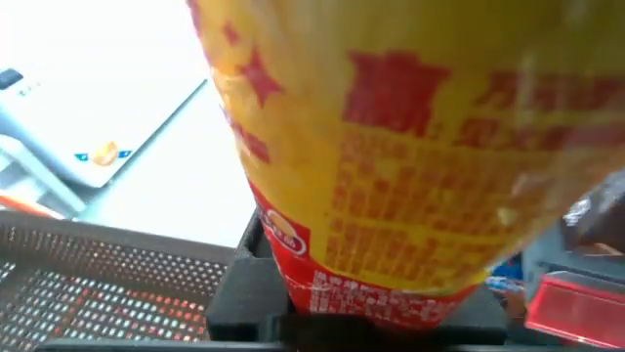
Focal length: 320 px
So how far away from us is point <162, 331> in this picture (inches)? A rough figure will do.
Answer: 14 inches
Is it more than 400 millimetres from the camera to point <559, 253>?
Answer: nope
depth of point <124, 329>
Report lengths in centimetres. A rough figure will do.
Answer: 37 centimetres
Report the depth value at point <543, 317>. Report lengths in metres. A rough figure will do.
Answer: 0.21 metres
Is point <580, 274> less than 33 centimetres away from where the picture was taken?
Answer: yep
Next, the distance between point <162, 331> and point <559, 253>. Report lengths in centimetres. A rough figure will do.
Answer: 39 centimetres
